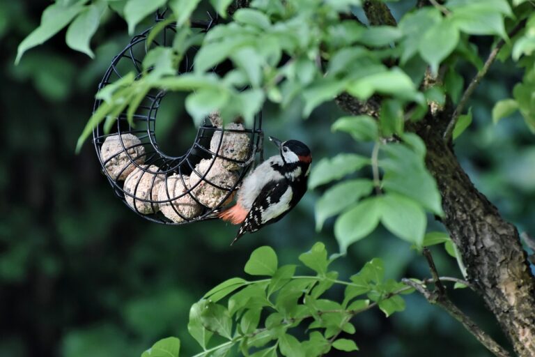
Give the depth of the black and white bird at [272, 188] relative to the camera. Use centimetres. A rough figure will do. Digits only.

196

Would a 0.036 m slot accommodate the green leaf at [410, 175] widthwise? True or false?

false

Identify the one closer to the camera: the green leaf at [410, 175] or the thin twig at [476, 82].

green leaf

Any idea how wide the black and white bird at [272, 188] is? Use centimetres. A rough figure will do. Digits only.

9

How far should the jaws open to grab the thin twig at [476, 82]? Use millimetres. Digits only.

10

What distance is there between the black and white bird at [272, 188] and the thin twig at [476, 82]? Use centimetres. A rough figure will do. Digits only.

54

